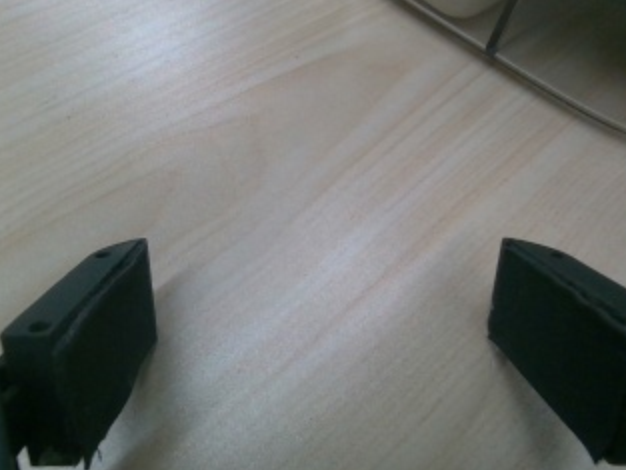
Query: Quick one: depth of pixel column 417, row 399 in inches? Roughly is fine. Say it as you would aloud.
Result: four inches
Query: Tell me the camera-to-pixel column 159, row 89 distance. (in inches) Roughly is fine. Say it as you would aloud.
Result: six inches
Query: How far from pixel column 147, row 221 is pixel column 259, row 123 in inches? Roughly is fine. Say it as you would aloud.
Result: two inches
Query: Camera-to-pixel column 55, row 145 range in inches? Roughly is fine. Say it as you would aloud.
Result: five inches
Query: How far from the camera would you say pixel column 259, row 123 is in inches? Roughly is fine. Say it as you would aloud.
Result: five inches
